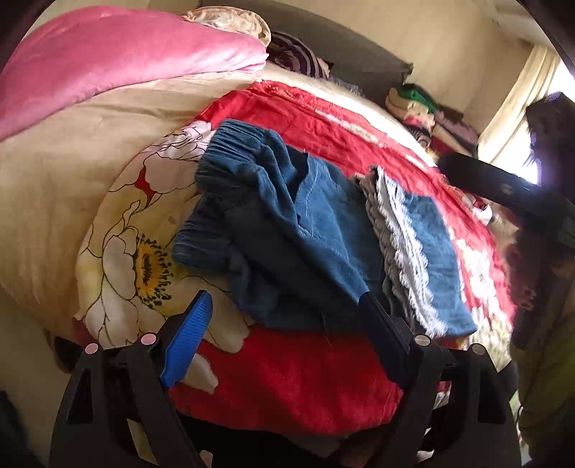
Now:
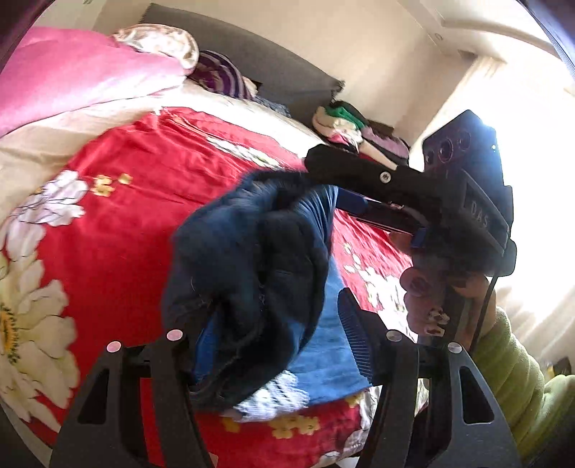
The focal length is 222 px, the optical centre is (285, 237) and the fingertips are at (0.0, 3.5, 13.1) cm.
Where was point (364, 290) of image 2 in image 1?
[461, 256]
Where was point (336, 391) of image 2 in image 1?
[456, 328]
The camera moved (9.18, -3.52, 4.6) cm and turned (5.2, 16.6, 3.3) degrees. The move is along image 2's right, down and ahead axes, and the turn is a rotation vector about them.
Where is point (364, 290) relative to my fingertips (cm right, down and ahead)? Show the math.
Same point in image 1: (461, 256)
Lens distortion: too large to triangulate
Depth: about 32.0 cm
Right of the camera: about 12.1 cm
Down from the camera: about 8.2 cm
From the fingertips = (right, down, depth) - fingertips = (12.1, 8.2, 32.0) - (0.0, 3.5, 13.1) = (12.1, 4.7, 18.9) cm
If I closed now, would that point be between the fingertips? no
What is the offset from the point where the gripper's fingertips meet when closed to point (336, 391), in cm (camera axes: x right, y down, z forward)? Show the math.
Same point in image 1: (456, 328)
Lens distortion: too large to triangulate
Depth: about 16.7 cm
Right of the camera: about 4.7 cm
Down from the camera: about 14.4 cm
From the fingertips = (right, down, depth) - fingertips = (4.7, 14.4, 16.7) - (0.0, 3.5, 13.1) = (4.7, 10.9, 3.6) cm
If I closed now, would that point be between the fingertips? no
